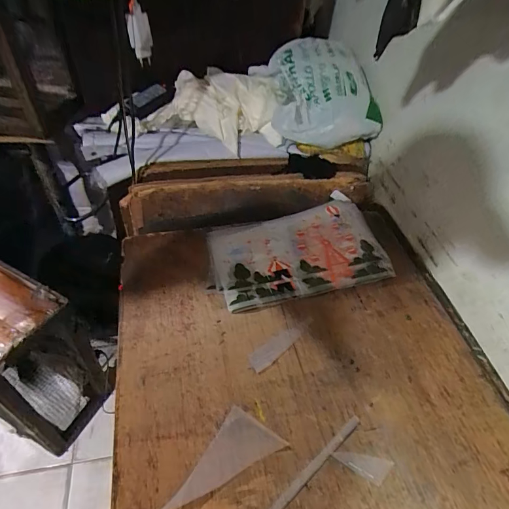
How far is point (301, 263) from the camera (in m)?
0.804
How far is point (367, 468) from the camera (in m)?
0.524
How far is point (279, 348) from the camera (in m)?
0.647
